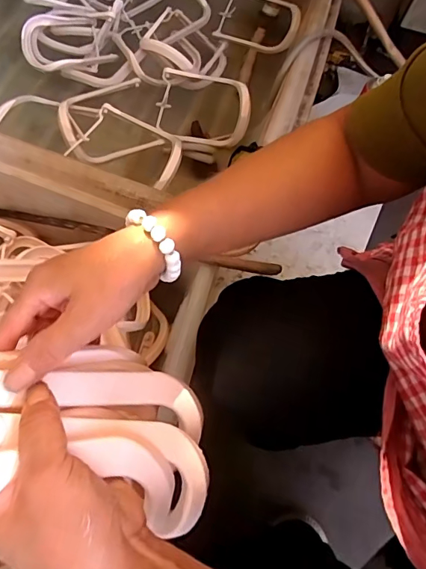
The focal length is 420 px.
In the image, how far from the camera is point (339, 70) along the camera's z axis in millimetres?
1122

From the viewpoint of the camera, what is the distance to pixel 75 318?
272 mm

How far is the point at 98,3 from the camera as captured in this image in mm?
904

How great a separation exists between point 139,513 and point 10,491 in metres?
0.075

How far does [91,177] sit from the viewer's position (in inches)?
24.21

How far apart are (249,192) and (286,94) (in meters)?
0.497

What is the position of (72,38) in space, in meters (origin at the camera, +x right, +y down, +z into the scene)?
(-0.331, -0.576, 0.858)

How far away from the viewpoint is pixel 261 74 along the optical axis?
965mm

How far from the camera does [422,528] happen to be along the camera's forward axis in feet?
1.245

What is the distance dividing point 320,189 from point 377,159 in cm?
4.8

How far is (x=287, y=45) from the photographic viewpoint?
0.946 metres

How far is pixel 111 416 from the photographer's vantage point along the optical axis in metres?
0.328

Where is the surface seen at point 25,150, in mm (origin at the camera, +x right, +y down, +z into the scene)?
(-296, -213, 610)

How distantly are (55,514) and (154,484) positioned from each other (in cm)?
8.1

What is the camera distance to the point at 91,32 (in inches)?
33.86

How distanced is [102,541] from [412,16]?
1201 mm

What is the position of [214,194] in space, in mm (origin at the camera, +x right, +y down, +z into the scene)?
(-1, -74, 319)

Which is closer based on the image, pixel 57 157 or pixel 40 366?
pixel 40 366

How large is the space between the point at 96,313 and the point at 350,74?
1.147m
